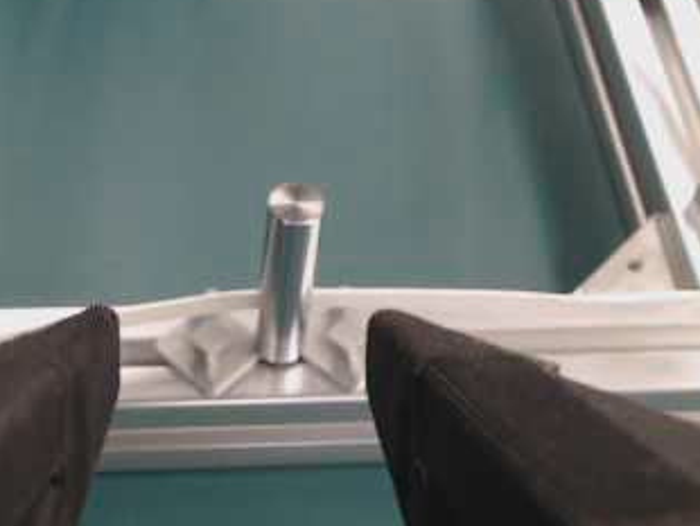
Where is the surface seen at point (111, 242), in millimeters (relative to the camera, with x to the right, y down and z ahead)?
(-67, -6, 401)

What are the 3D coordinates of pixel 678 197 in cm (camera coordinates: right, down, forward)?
(8.8, -1.8, 39.9)

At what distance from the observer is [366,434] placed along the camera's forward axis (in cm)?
35.3

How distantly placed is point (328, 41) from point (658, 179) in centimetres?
11.8

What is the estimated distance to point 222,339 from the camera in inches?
13.59

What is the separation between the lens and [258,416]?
34.6 cm

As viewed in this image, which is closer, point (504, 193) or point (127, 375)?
point (127, 375)

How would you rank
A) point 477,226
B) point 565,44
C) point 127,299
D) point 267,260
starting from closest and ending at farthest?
point 267,260 < point 127,299 < point 477,226 < point 565,44

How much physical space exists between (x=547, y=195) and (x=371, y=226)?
0.054 meters

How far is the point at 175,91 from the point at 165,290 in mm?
79

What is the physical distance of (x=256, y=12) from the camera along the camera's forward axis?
0.470m

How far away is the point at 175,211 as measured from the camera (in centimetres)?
41.1

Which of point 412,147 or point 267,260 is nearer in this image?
point 267,260

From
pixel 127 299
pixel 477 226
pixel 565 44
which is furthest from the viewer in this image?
pixel 565 44

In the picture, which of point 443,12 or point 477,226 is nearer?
point 477,226

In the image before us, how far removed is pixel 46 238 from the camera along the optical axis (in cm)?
39.9

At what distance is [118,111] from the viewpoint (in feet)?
1.426

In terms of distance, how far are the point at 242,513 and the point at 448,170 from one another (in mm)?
133

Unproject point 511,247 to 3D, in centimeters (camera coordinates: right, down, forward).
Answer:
(4.5, -0.4, 41.6)

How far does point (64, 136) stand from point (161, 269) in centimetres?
6.0

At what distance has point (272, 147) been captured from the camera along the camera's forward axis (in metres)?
0.432

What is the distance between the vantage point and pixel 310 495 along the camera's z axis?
35.5 cm

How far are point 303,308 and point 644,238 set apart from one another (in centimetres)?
10.8
